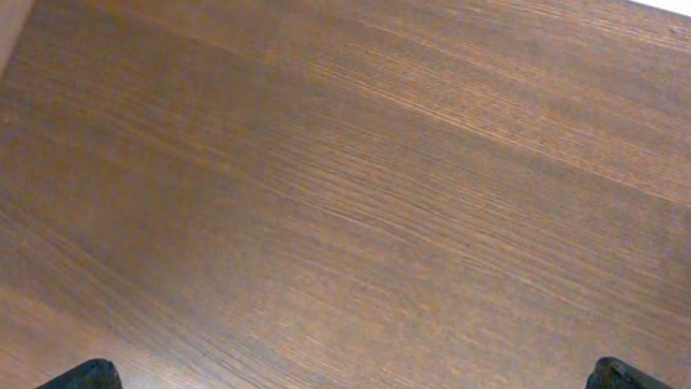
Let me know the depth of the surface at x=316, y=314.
39.6cm
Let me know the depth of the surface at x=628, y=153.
37.5cm
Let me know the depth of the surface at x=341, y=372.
38.6cm
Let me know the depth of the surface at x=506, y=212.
38.4cm
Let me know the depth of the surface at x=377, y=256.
39.5cm
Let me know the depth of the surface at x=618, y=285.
36.2cm
